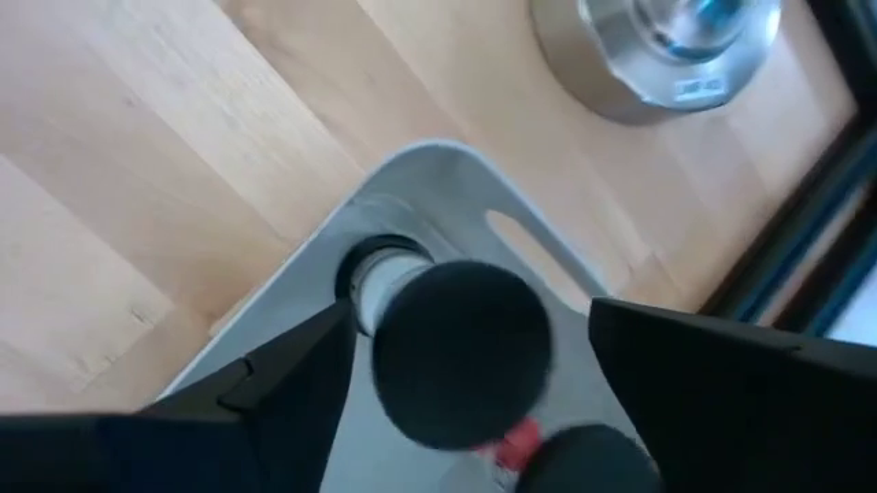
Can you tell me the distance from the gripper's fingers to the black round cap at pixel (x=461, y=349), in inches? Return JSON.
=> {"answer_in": 0.3}
